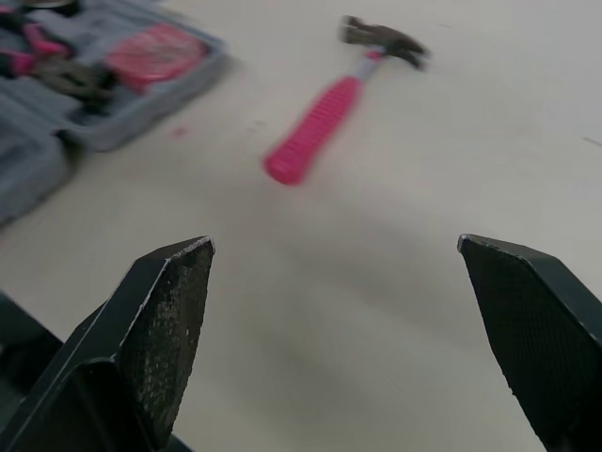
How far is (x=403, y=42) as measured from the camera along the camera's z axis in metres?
0.283

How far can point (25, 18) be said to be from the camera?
27.7cm

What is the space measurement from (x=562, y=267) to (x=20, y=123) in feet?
0.843

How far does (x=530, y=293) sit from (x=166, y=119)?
22.8 centimetres

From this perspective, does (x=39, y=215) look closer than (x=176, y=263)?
No

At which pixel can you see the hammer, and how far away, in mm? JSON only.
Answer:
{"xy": [329, 112], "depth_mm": 234}

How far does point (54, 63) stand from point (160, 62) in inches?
2.74

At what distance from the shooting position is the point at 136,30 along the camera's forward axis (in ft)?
0.926

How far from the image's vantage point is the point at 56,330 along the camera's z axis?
150 millimetres

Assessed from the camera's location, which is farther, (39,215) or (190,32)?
(190,32)

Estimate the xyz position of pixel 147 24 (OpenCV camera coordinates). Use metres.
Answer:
(-0.119, -0.158, 0.286)

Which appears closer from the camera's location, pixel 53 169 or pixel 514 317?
pixel 514 317

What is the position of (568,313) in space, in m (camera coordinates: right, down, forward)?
(0.044, 0.014, 0.060)

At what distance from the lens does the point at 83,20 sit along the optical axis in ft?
0.964

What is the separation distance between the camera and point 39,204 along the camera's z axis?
0.194m

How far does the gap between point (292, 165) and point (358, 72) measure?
10.9cm

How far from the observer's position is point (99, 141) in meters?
0.210

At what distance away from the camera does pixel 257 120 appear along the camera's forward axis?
23.8 centimetres
